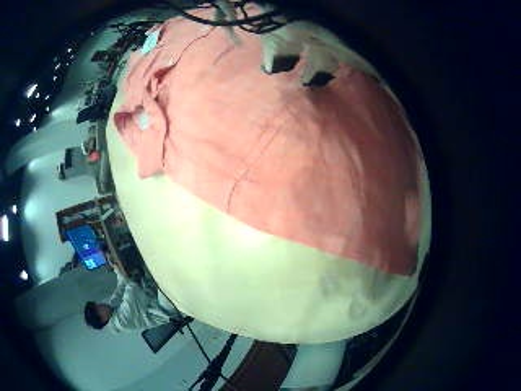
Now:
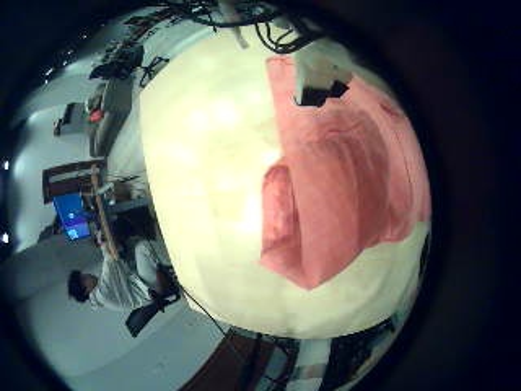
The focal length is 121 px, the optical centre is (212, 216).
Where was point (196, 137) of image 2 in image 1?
[122, 144]
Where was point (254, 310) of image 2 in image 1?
[200, 295]
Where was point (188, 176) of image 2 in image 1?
[124, 173]
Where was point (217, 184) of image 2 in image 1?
[132, 168]
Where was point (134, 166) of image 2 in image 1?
hidden
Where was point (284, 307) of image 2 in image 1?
[219, 285]
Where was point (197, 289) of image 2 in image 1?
[162, 280]
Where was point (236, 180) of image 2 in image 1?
[136, 157]
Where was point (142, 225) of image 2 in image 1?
hidden
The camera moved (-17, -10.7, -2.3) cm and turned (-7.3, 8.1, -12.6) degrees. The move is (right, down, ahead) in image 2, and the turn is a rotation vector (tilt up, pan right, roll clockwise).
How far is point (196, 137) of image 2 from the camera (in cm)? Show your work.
Match in image 1: (122, 144)
Lens distortion: too large to triangulate
Depth ~ 18.8 cm
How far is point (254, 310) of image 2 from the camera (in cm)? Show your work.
Match in image 1: (200, 295)
Lens distortion: too large to triangulate
Depth ~ 22.2 cm
